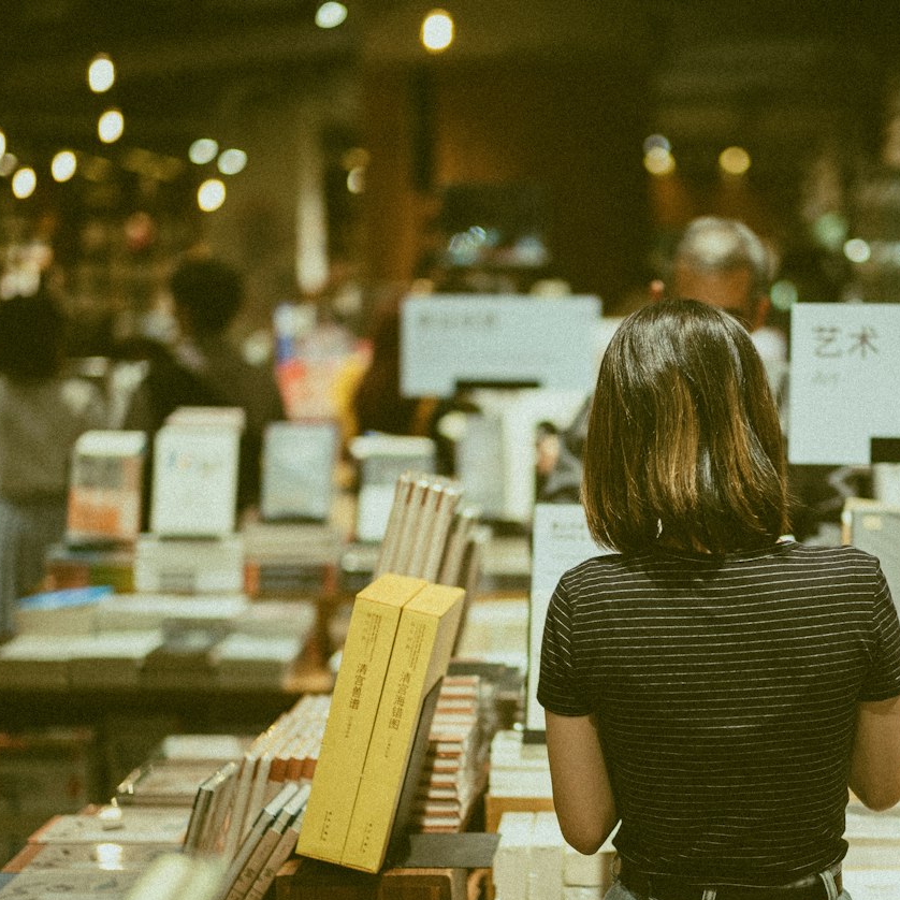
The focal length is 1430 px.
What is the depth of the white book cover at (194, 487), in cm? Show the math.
Opposite edges: (194, 426), (194, 537)
True size ≈ 35.3 cm
Size in the image = 537 - 426 = 111 px
Distance = focal length * true size / size in the image = 1430 * 35.3 / 111 = 454.8 cm
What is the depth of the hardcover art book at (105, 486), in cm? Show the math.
Opposite edges: (108, 429), (101, 542)
True size ≈ 36.3 cm
Size in the image = sqrt((108 - 101)^2 + (542 - 429)^2) = 113 px
Distance = focal length * true size / size in the image = 1430 * 36.3 / 113 = 459.4 cm
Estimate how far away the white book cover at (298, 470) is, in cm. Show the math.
Opposite edges: (298, 422), (298, 520)
True size ≈ 32.2 cm
Size in the image = 520 - 422 = 98 px
Distance = focal length * true size / size in the image = 1430 * 32.2 / 98 = 469.9 cm
